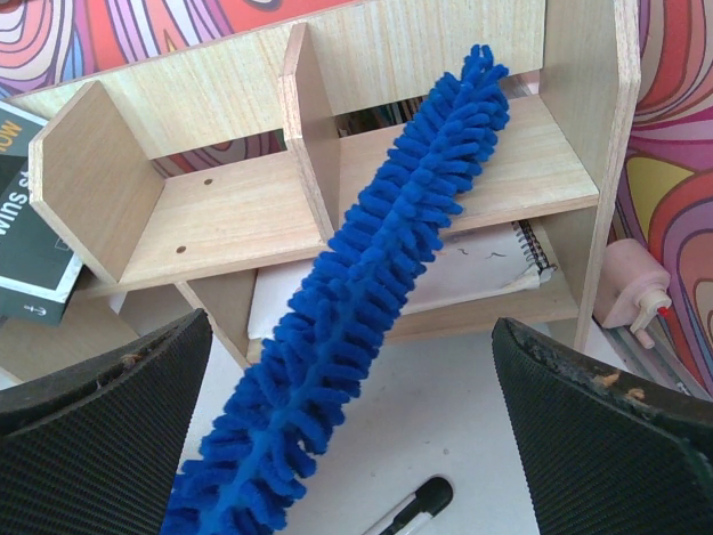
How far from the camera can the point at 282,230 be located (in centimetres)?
35.5

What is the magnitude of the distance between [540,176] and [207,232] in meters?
0.27

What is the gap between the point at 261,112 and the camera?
402mm

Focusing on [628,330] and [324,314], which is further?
[628,330]

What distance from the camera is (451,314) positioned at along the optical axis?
41.2 cm

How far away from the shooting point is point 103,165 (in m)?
0.37

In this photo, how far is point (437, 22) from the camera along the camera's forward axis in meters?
0.35

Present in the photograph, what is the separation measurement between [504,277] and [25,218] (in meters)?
0.39

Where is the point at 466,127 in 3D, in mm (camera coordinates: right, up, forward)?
(71, 91, 294)

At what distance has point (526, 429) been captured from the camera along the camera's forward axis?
0.398ft

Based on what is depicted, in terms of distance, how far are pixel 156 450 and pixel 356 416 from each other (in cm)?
41.4

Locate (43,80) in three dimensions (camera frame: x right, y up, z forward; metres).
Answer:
(-0.440, 0.263, 0.632)

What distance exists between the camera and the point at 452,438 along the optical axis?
0.46 meters

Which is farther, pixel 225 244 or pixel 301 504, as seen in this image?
pixel 301 504

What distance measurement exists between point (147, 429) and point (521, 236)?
1.287ft

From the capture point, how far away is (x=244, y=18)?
624mm

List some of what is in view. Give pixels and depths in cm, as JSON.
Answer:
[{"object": "spiral notebook", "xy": [494, 261], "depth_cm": 42.0}, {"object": "duster", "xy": [380, 278], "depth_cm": 25.1}, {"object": "bookshelf", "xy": [220, 210], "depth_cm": 39.8}]
